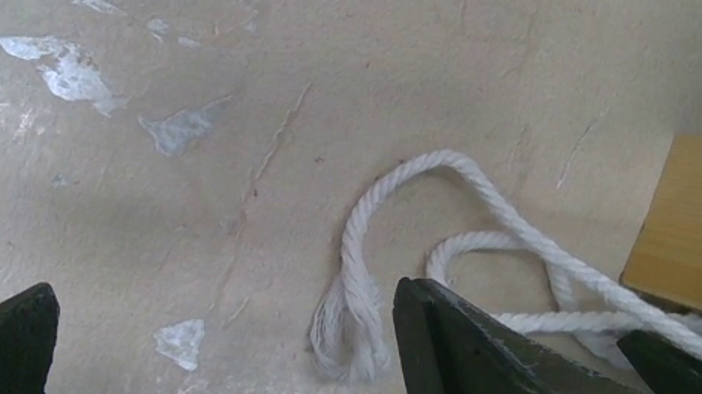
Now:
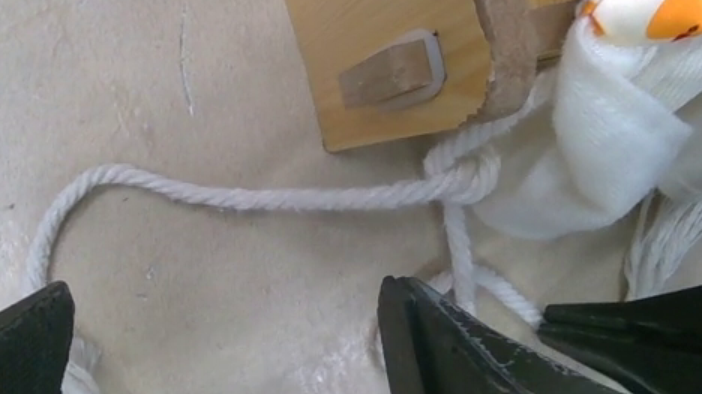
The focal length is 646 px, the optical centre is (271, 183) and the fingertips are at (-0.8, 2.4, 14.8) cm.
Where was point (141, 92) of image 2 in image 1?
[538, 146]
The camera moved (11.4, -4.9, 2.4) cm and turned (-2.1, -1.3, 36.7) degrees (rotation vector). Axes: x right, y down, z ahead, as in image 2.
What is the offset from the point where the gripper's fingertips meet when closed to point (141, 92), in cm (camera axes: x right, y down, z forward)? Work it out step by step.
Same point in image 1: (538, 146)
Lens distortion: small
Corrected for the turn = (538, 146) rotated by (2.1, 1.3, -36.7) degrees = (472, -36)
Parallax in x = 472 - 141 = 331 px
Pixels from centre = 472 - 271 = 201 px
Depth = (focal length * move right - pixels from centre * move ahead) / parallax = (646 * 11.4 - 201 * 2.4) / 331 = (7364.4 - 482.4) / 331 = 6882 / 331 = 20.8 cm
Right of the camera = (x - centre x) * depth / focal length = (141 - 271) * 20.8 / 646 = -4.2 cm
Down from the camera = (y - centre y) * depth / focal length = (92 - 183) * 20.8 / 646 = -2.9 cm
From the fingertips = (right, down, depth) - fingertips = (-4.2, -2.9, 20.8) - (-0.8, 2.4, 14.8) = (-3.4, -5.3, 6.0) cm
Is that point where the fingertips would close? no
